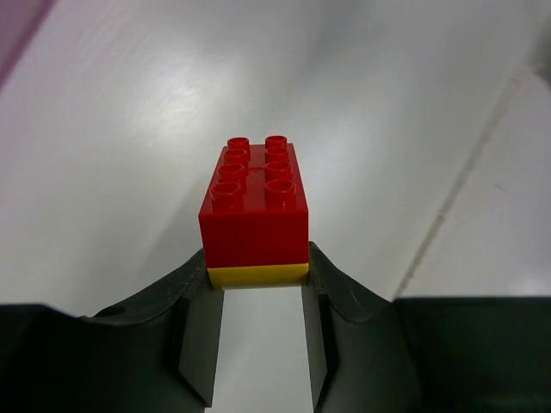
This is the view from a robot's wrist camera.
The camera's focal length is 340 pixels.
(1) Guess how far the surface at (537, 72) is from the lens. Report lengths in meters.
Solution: About 0.346m
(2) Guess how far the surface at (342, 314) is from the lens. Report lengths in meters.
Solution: About 0.068m
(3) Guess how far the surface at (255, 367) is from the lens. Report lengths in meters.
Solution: About 0.269m
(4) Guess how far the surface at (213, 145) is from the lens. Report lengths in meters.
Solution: About 0.244m
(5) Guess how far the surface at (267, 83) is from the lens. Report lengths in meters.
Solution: About 0.253m
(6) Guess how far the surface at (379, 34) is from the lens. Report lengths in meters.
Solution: About 0.281m
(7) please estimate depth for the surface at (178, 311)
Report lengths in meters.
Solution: About 0.077m
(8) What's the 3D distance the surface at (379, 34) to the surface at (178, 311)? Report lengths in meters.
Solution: About 0.286m
